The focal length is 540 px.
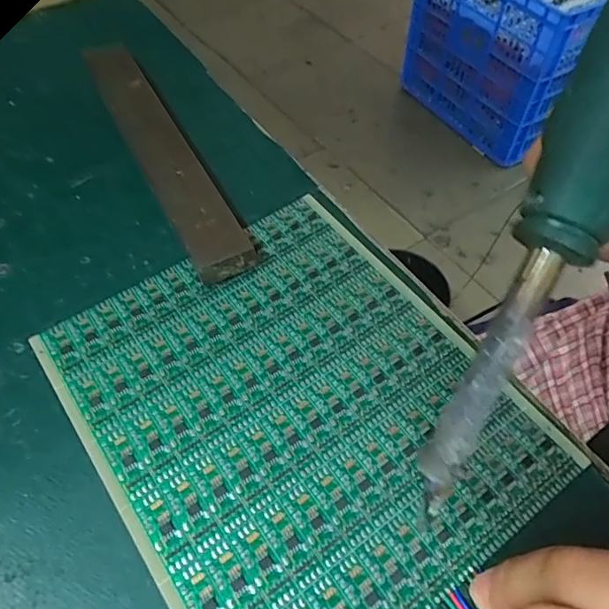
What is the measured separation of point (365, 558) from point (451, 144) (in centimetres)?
160.5

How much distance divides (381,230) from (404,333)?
1.16 m

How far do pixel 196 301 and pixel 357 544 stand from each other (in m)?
0.13

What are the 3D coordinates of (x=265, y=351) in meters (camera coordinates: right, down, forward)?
(-0.018, 0.022, 0.252)

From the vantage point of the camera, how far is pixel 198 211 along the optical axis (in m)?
0.28

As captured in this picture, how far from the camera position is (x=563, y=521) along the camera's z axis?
21.7 centimetres

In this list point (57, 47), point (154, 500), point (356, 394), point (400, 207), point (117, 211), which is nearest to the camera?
point (154, 500)

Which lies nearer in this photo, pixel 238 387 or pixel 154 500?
pixel 154 500

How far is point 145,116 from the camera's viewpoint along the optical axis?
32.1 cm

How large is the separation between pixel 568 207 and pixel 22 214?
0.27m

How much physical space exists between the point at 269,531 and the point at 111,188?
21.1cm

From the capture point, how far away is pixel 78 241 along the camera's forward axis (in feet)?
0.95

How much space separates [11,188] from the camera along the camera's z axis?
1.007 feet

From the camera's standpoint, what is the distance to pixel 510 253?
1.36 m

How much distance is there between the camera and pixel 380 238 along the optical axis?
137.4cm

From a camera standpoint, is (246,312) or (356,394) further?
(246,312)

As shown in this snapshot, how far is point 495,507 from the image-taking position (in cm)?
21.3

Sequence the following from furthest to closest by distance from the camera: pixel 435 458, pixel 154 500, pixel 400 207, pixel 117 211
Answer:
pixel 400 207 > pixel 117 211 > pixel 154 500 > pixel 435 458

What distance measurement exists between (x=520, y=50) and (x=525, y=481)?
4.626ft

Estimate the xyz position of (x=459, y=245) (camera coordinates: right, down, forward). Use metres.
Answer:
(0.393, -0.149, 1.369)

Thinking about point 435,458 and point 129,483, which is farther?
point 129,483

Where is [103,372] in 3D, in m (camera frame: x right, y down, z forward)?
(-0.091, 0.030, 0.244)

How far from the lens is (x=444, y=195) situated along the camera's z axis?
151.3 centimetres
